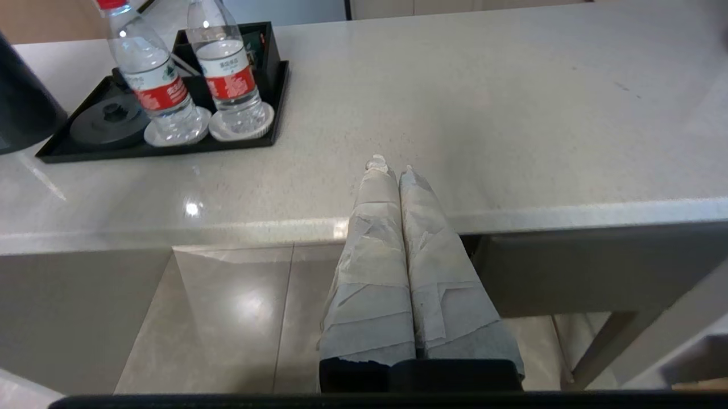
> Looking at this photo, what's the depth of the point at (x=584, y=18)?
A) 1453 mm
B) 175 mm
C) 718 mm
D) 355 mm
C
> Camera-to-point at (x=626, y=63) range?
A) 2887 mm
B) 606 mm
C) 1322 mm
B
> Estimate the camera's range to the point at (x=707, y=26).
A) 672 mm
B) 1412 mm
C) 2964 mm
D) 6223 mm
A
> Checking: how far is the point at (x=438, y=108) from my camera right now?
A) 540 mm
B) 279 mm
A
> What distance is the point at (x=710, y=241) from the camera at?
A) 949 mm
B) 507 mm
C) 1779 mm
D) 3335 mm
B
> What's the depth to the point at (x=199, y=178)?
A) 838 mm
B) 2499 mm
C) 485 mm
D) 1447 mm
C
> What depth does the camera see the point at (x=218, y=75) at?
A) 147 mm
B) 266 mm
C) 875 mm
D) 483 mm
D
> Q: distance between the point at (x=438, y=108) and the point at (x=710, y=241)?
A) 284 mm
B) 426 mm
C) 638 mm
B
